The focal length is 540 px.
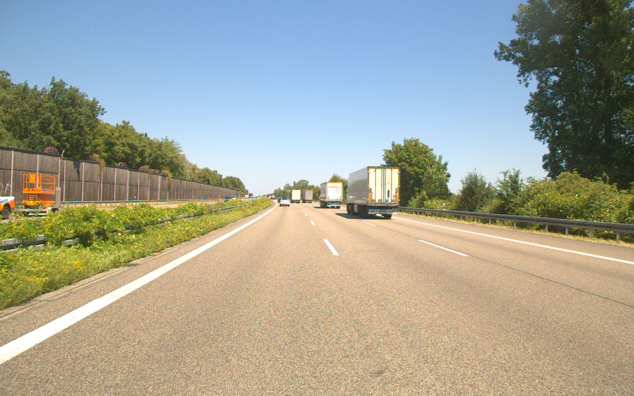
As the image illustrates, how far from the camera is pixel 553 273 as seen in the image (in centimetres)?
1138

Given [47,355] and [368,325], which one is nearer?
[47,355]

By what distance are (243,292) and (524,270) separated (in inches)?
257

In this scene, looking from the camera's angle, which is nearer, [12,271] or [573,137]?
[12,271]

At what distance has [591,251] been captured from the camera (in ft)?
53.8

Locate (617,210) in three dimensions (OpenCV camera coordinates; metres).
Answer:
(13.38, 0.52, 24.06)

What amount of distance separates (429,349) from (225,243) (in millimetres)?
13194

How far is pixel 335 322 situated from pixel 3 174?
50.1 metres

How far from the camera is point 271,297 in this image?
27.5 ft

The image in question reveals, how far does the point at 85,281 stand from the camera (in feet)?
33.1

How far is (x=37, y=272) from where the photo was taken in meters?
8.46

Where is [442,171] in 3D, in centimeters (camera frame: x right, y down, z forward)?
(1362, -271, 5892)

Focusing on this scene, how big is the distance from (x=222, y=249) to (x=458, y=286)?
8361 mm

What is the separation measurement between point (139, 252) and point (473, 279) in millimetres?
8367

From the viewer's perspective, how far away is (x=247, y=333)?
6.20 metres

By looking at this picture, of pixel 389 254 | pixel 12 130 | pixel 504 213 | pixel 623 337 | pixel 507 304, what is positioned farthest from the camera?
pixel 12 130

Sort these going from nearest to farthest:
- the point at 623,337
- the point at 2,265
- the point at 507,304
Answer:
the point at 623,337 < the point at 507,304 < the point at 2,265

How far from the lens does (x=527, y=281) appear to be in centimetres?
1035

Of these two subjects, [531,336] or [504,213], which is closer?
[531,336]

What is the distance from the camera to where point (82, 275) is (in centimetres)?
1017

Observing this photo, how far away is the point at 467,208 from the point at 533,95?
30839 mm

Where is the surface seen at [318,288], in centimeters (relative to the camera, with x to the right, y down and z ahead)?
(3, 147, 923)

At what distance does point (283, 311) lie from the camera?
7368 millimetres
